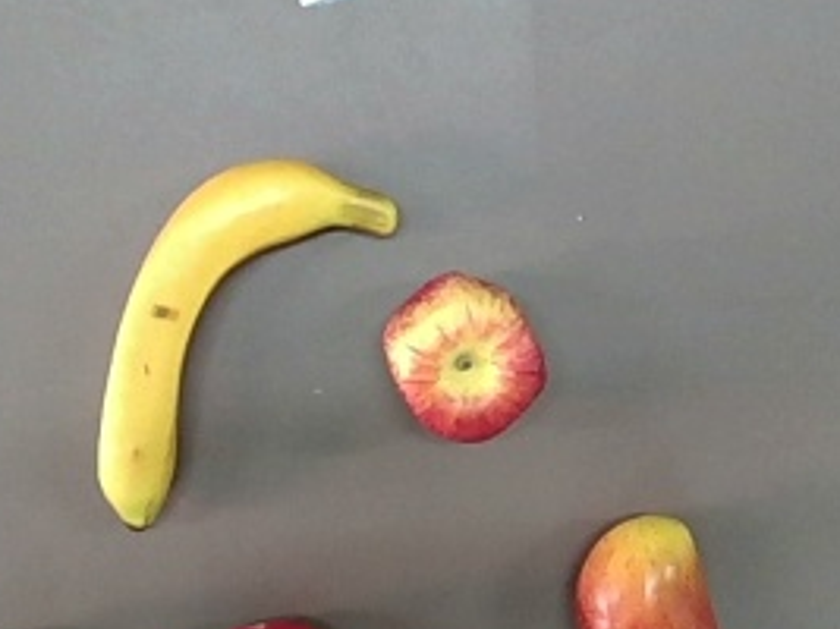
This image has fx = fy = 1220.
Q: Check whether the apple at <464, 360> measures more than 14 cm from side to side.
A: No.
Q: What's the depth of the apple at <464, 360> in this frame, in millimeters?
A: Roughly 512 mm.
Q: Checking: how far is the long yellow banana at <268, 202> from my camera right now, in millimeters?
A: Roughly 527 mm.
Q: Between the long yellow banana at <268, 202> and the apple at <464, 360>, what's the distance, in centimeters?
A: Roughly 10.9 cm.
